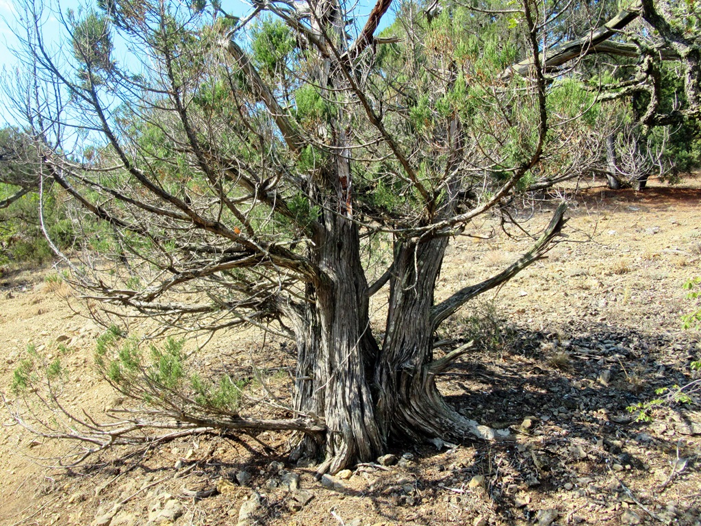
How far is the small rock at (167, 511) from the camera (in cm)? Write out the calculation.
Opposite edges: (149, 523), (179, 503)
True span ≈ 24.2 cm
Span in the image = √((179 − 149)² + (523 − 503)²) = 36 px
Focal length ≈ 480 px
Distance from the camera = focal length × true span ÷ span in the image = 480 × 24.2 ÷ 36 = 322.7 cm
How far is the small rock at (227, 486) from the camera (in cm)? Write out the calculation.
Opposite edges: (216, 486), (235, 486)
True span ≈ 14.1 cm
Span in the image = 235 − 216 = 19 px
Distance from the camera = focal length × true span ÷ span in the image = 480 × 14.1 ÷ 19 = 356.2 cm
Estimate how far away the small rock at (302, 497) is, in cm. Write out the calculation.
Opposite edges: (291, 496), (314, 496)
True span ≈ 15.3 cm
Span in the image = 314 − 291 = 23 px
Distance from the camera = focal length × true span ÷ span in the image = 480 × 15.3 ÷ 23 = 319.3 cm
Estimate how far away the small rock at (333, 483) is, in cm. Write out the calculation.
Opposite edges: (321, 479), (346, 488)
True span ≈ 19.0 cm
Span in the image = √((346 − 321)² + (488 − 479)²) = 27 px
Distance from the camera = focal length × true span ÷ span in the image = 480 × 19.0 ÷ 27 = 337.8 cm
